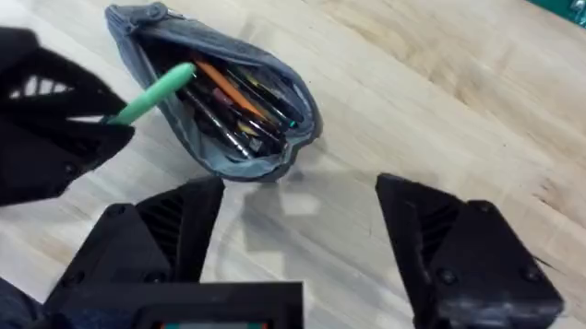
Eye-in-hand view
1. How much deeper does the pouch at (266,160) sit in the image than pixel (293,78), in centimeters? Reply in plain English.
5.2cm farther.
2. Can you tell how far the thin orange stick at (229,91) is from the camera, in centimeters? Reply in plain English.
The depth is 34.3cm.
3. how far away is pixel (192,111) from the camera in this shot
(in centimeters) Reply in plain English.
Roughly 35.8cm from the viewpoint.
4. Is pixel (241,87) nearer than 20cm to the camera or not?
No.
5. Please compute the straight-line distance between pixel (293,28) and the thin orange stick at (229,91). (in centimeters) Reply in plain English.
It's about 11.2cm.
6. Q: distance between pixel (176,162) and pixel (551,20), in centimeters? Reply in plain English.
Around 45.6cm.
7. Depth to pixel (176,162), please. (in centimeters) Reply in plain English.
The depth is 38.4cm.
